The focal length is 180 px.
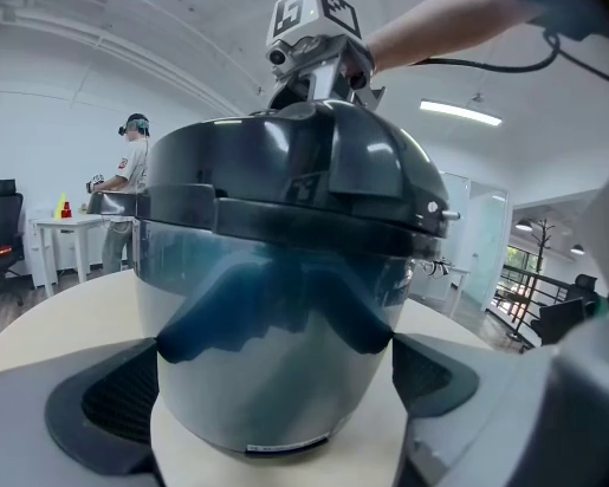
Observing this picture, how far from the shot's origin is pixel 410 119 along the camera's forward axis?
10.252 feet

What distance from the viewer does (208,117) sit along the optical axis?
2.79 m

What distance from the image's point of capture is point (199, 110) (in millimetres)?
2550

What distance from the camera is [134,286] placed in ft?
1.04

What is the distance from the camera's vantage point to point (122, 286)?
11.70 inches

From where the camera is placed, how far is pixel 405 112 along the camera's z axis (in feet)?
10.22

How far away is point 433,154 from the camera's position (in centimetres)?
310.9
